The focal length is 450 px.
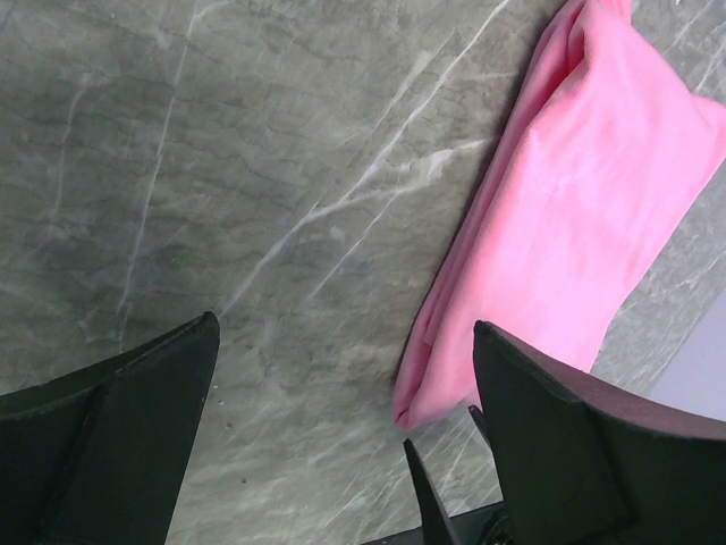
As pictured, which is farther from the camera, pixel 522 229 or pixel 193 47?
pixel 522 229

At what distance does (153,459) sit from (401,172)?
0.14 metres

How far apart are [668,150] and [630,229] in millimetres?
55

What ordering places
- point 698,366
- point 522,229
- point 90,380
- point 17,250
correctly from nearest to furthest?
point 90,380 → point 17,250 → point 522,229 → point 698,366

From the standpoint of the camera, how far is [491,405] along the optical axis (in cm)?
12.7

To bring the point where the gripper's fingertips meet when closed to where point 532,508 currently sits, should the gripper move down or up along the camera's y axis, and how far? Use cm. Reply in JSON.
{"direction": "down", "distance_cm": 3.3}

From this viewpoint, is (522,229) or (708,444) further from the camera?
(522,229)

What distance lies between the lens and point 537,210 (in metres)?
0.22

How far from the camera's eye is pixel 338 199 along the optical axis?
17.4cm

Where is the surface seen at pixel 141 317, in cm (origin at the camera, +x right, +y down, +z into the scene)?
(-7.4, 1.4, 14.9)

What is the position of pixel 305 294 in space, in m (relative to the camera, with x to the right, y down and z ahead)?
(-0.023, 0.008, 0.187)

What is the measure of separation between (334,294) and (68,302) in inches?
3.93

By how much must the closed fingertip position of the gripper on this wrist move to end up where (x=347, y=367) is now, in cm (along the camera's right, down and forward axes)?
(-0.1, 2.9, 7.7)

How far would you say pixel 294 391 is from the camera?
211mm

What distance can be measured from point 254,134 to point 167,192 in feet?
0.11

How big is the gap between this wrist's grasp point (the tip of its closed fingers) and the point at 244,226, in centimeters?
5.0

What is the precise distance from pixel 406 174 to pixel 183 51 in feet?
0.32

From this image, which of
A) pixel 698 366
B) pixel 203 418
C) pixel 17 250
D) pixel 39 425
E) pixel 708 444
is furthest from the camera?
pixel 698 366

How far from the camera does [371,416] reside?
0.26 metres

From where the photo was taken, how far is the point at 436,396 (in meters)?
0.23

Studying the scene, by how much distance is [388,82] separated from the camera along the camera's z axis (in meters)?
0.16

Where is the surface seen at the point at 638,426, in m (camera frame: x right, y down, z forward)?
(0.041, 0.022, 0.064)

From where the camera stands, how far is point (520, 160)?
7.53 inches

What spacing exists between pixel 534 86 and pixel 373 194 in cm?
8.5

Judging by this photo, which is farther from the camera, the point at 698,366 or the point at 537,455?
the point at 698,366

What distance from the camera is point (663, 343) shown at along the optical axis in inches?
23.95

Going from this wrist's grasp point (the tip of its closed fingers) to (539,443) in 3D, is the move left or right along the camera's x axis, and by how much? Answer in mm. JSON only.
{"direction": "right", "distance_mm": 43}
